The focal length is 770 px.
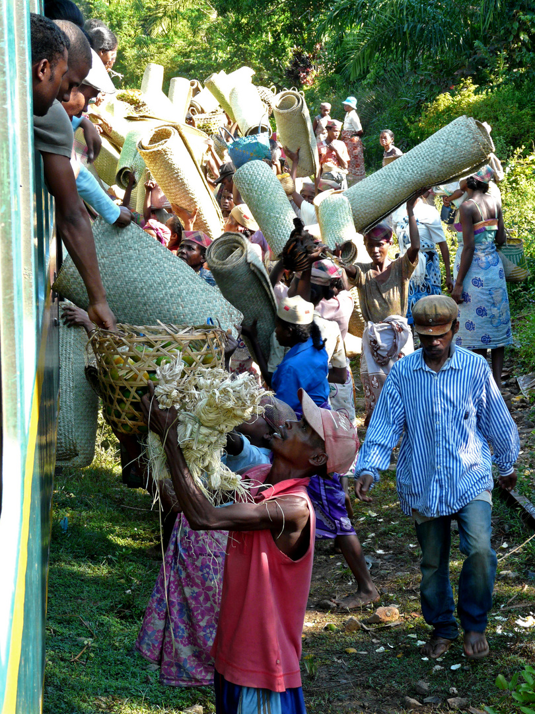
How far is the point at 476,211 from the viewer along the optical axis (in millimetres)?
6887

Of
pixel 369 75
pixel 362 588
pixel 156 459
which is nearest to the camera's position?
pixel 156 459

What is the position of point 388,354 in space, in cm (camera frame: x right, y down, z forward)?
(95, -2, 602)

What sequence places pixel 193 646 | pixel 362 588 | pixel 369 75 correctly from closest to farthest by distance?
pixel 193 646 → pixel 362 588 → pixel 369 75

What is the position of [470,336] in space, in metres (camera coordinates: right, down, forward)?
(1.90, -0.20, 7.19)

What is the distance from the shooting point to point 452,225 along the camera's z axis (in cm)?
1150

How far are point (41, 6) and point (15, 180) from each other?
82.3 inches

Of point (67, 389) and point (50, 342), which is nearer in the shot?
point (50, 342)

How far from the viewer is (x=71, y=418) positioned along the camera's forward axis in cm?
366

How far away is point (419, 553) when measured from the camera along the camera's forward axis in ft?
16.5

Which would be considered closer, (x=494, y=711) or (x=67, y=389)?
(x=494, y=711)

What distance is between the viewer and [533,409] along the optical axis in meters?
6.89

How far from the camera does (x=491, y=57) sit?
15.8m

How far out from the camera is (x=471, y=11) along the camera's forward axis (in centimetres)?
1555

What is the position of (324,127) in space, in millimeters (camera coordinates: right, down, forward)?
(1004, -4021, 13469)

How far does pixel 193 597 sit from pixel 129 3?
113ft

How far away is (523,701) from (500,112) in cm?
1367

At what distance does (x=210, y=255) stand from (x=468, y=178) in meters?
3.28

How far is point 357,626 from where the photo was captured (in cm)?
423

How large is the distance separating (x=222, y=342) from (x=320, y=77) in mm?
23651

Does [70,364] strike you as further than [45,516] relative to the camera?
Yes

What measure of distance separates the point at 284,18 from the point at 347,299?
779 inches

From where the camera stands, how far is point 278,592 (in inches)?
101
